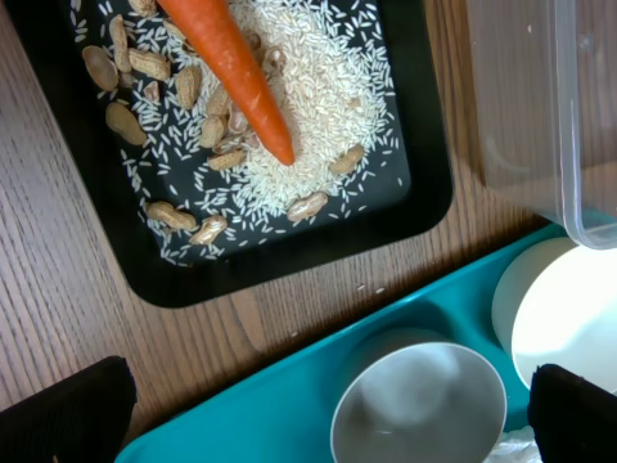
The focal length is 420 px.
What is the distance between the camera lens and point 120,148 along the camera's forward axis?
24.1 cm

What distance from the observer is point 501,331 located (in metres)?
0.278

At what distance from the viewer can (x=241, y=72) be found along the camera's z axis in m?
0.211

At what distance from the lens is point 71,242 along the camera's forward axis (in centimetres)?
25.5

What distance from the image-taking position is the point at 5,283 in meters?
0.256

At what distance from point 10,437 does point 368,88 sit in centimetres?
23.3

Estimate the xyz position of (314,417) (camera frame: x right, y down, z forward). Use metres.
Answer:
(0.005, 0.137, 0.307)

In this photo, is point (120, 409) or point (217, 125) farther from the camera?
point (217, 125)

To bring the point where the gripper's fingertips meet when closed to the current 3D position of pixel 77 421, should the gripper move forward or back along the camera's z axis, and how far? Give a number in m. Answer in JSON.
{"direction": "back", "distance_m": 0.018}

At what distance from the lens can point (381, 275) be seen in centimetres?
28.8

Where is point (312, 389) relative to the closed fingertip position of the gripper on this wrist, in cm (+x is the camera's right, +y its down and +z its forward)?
(-0.1, 8.0, 20.6)

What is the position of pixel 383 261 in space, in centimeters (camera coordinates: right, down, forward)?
(5.2, 2.1, 28.5)

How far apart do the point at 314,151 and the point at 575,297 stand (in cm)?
23.0

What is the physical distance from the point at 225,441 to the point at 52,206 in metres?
0.196

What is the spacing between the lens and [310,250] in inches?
10.18

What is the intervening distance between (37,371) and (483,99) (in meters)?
0.329

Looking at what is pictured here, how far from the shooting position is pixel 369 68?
0.810ft

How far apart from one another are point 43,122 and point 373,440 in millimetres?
288

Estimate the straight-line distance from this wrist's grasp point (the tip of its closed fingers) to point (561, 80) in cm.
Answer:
15.9

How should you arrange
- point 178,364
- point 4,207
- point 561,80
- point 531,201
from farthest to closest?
1. point 178,364
2. point 4,207
3. point 531,201
4. point 561,80

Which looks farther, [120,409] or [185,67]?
[185,67]

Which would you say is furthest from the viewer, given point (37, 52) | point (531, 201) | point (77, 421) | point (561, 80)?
point (531, 201)

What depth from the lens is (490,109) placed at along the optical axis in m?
0.248

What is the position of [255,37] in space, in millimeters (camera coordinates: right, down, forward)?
(-29, -105, 229)

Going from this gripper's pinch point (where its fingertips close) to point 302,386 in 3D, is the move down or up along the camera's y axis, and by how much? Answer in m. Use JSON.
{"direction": "down", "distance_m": 0.077}

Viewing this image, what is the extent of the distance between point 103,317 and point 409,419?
0.228 metres

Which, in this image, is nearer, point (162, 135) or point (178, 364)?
point (162, 135)
